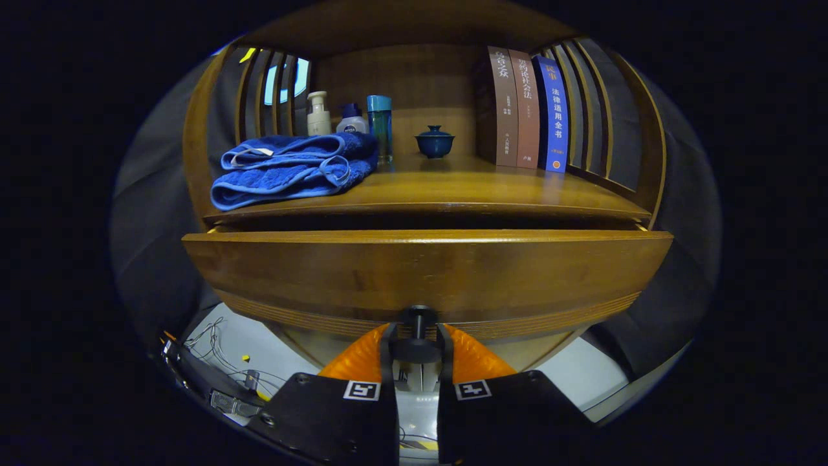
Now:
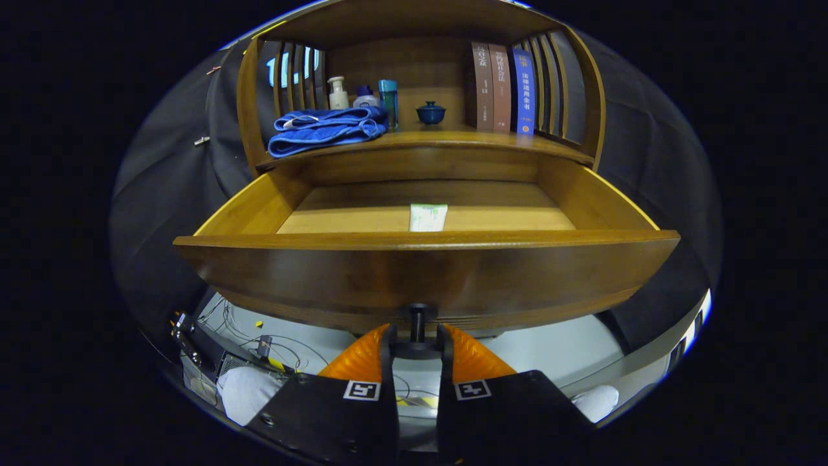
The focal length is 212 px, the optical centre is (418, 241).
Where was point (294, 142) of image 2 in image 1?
[239, 189]
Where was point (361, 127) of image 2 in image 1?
[323, 169]
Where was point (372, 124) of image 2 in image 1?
[343, 163]
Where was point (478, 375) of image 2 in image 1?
on the gripper
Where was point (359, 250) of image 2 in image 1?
moved
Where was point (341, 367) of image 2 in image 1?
on the gripper
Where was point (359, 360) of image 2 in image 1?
on the gripper
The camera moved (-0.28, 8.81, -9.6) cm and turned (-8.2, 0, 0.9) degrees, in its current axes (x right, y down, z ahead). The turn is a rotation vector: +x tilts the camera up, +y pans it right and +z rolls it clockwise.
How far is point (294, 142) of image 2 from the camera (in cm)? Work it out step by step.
Match in image 1: (239, 189)
Lens distortion: too large to triangulate
Estimated depth ≈ 23.5 cm
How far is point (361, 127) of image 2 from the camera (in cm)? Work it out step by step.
Match in image 1: (323, 169)
Lens distortion: too large to triangulate
Estimated depth ≈ 23.7 cm
